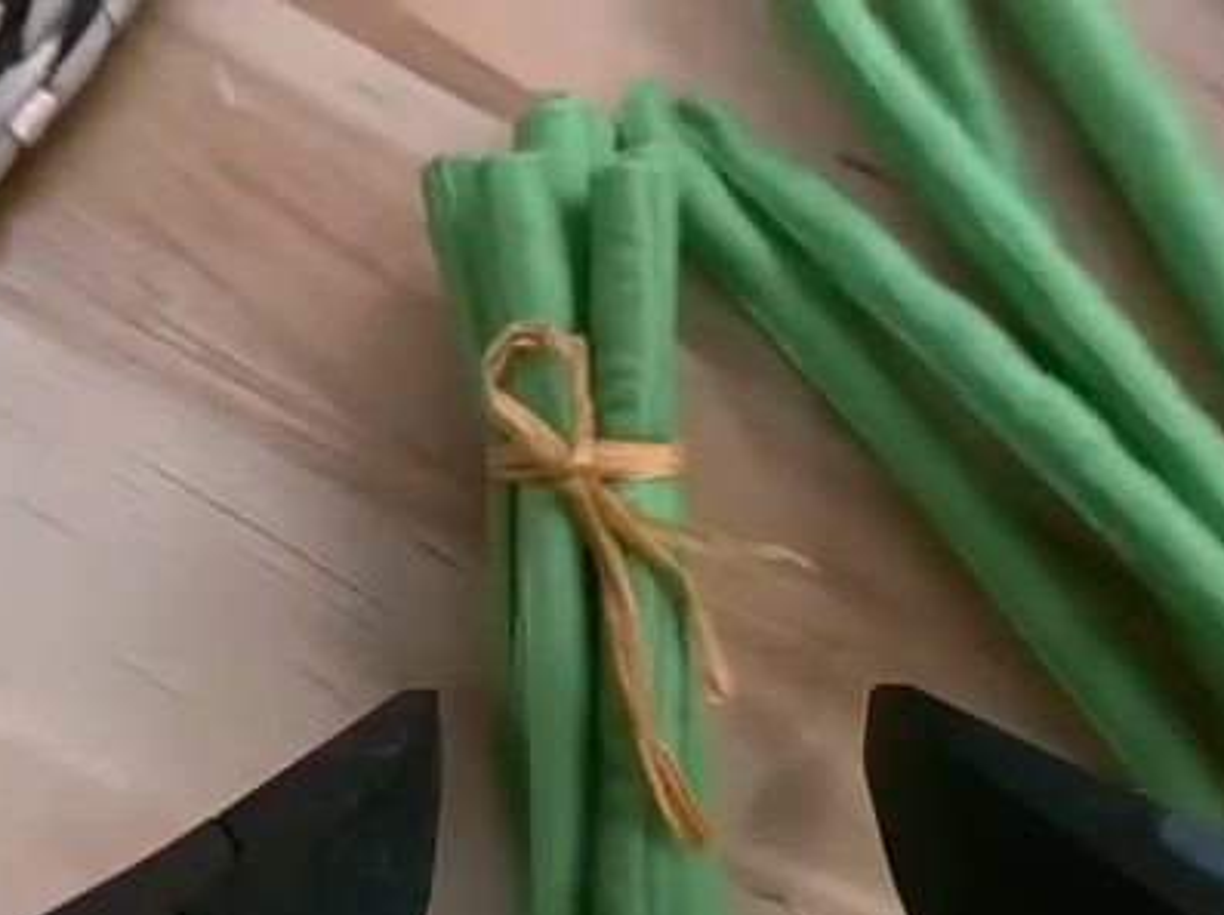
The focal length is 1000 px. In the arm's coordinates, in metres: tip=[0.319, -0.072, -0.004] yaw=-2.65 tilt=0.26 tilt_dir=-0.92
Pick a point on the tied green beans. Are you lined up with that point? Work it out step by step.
Tied green beans: at (602, 525)
Spot straight below the gripper: (672, 722)
Gap right in the picture ≈ -0.007 m
Gap up in the picture ≈ 0.023 m
Picture right, in the arm's axes = (cos(yaw), sin(yaw)) = (cos(-2.65), sin(-2.65)) = (-0.882, -0.472)
Picture up, in the arm's axes = (-sin(yaw), cos(yaw)) = (0.472, -0.882)
Move = gap right × picture right + gap up × picture up = -0.007 × (-0.882, -0.472) + 0.023 × (0.472, -0.882) = (0.017, -0.017) m
Goal = tip + move = (0.319, -0.072) + (0.017, -0.017) = (0.336, -0.089) m
Distance to move = √(0.017² + (-0.017)²) = 0.024 m
Lined up (within 0.02 m)? 0.024 ≥ 0.02, so no
